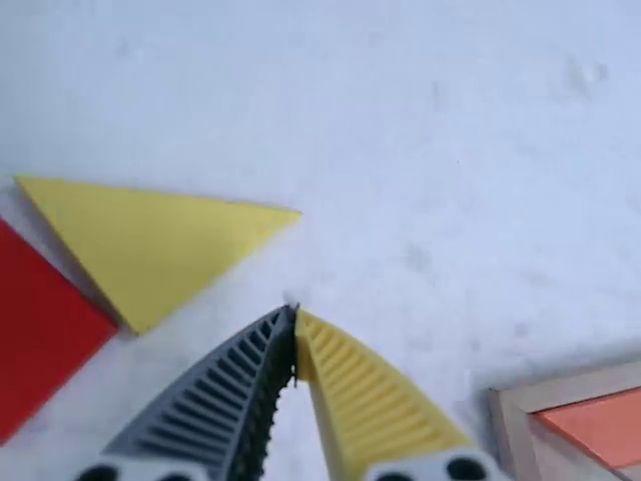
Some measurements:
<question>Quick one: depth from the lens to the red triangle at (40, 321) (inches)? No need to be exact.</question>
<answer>6</answer>
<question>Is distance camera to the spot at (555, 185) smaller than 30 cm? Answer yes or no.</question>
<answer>Yes.</answer>
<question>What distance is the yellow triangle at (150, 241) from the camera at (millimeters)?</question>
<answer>156</answer>
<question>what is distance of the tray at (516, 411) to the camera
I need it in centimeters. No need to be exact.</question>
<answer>17</answer>
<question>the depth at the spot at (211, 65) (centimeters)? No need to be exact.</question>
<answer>18</answer>
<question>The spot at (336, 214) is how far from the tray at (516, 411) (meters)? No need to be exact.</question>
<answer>0.10</answer>
